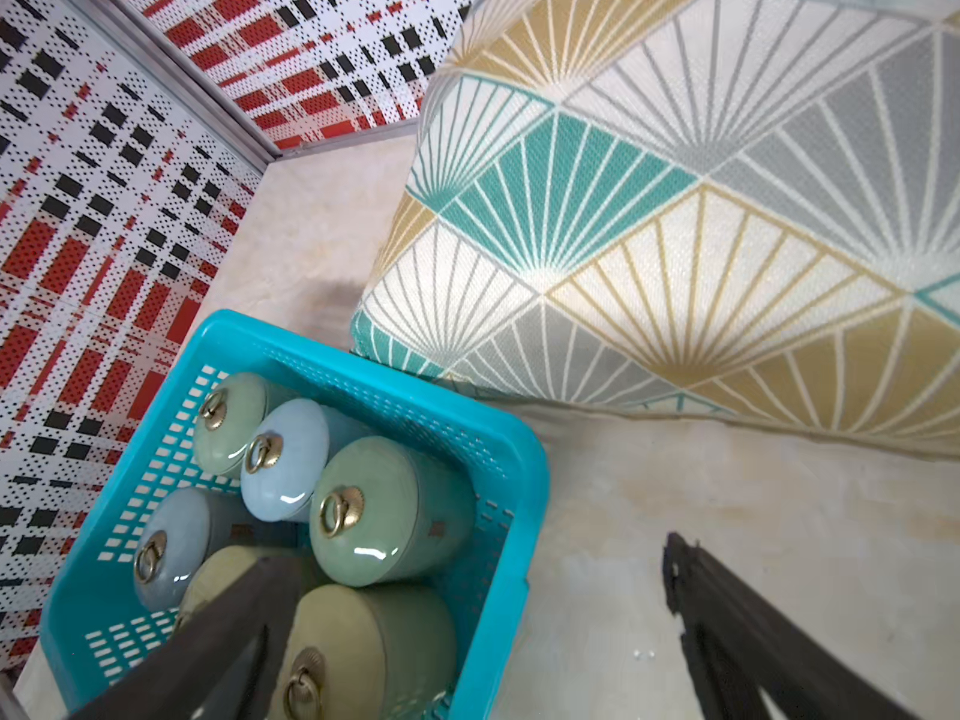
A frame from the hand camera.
Using screen coordinates where y increases downward, is the dy needed to move a cursor from the green canister near [243, 396] to the yellow-green canister near [372, 646] positive or negative? positive
With two side-by-side cameras at this spot, which would have the bigger pixel offset between views: the green canister near [243, 396] or the yellow-green canister near [372, 646]? the yellow-green canister
If the green canister near [243, 396] were dragged vertically to the bottom of the photo, would the bottom-right quarter contain it? no
Going to the green canister near [243, 396] and then back again, does the gripper move leftward first, in the camera's view? yes
